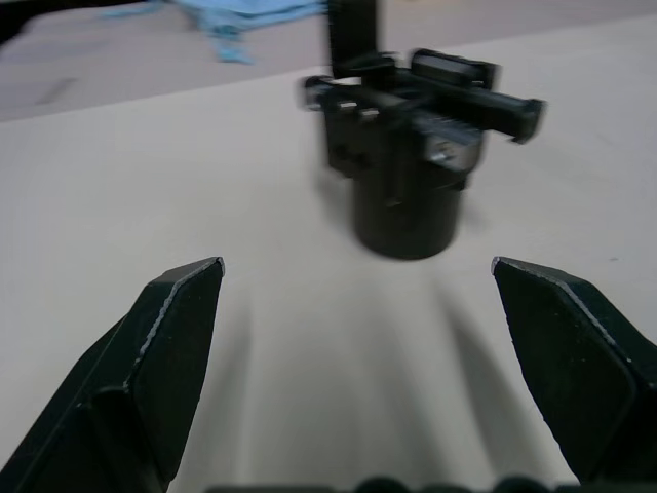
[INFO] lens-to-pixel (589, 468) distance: 6.7cm.
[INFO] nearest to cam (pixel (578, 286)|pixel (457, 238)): Pixel (578, 286).
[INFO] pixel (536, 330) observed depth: 8.3cm.
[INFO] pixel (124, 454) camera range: 6.1cm.
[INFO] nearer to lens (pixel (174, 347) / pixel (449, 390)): Pixel (174, 347).
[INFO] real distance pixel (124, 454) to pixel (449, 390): 10.0cm.
